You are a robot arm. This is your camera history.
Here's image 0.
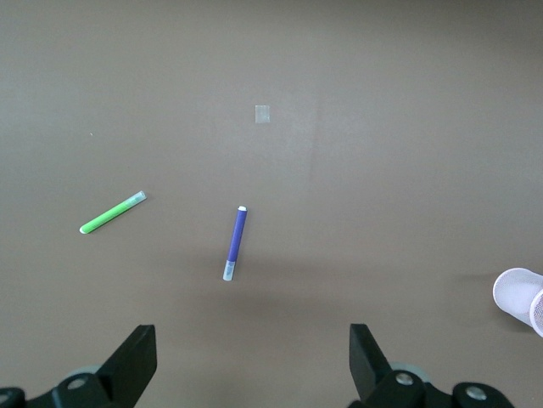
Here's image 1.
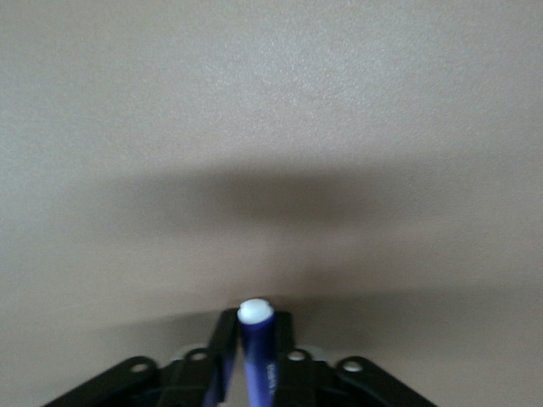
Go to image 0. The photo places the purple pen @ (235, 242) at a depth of 0.571 m.
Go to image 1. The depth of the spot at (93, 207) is 0.145 m.
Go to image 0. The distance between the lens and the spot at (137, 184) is 0.577 m.
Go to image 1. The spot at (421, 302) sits 0.146 m from the camera.
